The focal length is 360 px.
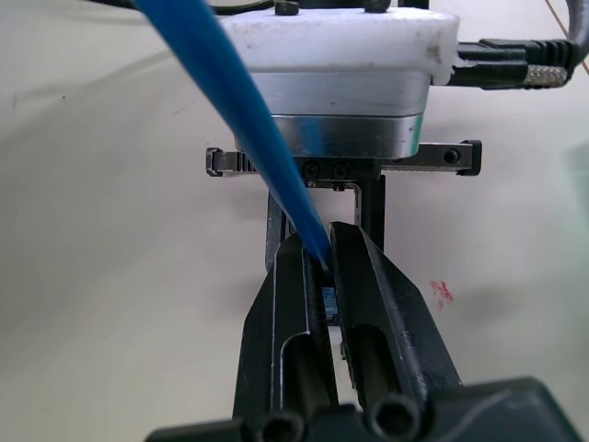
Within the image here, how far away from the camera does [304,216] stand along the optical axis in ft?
0.228

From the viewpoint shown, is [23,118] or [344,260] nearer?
[344,260]

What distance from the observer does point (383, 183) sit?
0.428ft

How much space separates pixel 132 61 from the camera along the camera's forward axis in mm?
217

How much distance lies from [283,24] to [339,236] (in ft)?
0.154

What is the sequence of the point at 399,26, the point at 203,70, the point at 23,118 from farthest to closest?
the point at 23,118, the point at 399,26, the point at 203,70

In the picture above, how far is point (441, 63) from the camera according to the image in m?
0.076

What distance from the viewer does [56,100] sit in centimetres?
20.7

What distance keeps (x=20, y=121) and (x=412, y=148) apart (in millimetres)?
219

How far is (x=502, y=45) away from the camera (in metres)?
0.093

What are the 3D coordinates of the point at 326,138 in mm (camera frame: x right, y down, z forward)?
(9, -20, 89)

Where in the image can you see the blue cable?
[249,129]

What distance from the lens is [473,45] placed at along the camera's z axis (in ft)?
0.309

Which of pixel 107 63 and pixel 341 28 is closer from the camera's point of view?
pixel 341 28

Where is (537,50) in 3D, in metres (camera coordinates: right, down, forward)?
(0.065, -0.045, 0.095)

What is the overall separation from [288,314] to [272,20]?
0.060 m

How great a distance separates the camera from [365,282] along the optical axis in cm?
7.0

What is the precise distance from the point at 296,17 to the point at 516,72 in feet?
0.195
